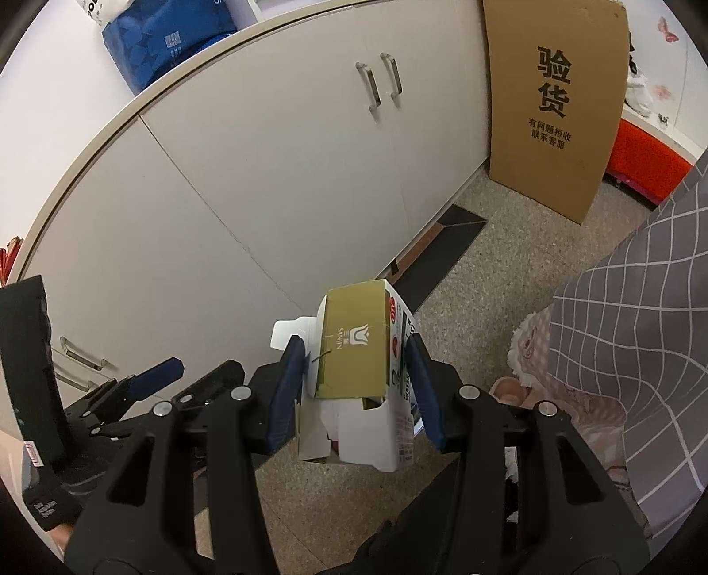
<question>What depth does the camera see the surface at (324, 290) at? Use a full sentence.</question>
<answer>In this image, the depth of the surface at (324, 290) is roughly 65.0 cm.</answer>
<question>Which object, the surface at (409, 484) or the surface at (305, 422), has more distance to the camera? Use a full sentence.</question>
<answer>Comparing the surface at (305, 422) and the surface at (409, 484), the more distant object is the surface at (409, 484).</answer>
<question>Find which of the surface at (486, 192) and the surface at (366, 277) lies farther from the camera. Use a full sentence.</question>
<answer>From the camera's viewpoint, the farther of the surface at (486, 192) and the surface at (366, 277) is the surface at (486, 192).</answer>
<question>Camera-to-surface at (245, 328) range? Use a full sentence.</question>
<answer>The camera is separated from the surface at (245, 328) by 52.7 cm.</answer>
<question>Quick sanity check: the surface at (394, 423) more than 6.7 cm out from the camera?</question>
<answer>yes</answer>
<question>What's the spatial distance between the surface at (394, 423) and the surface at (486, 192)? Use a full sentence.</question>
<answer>The 3D distance between the surface at (394, 423) and the surface at (486, 192) comes to 105.4 cm.</answer>
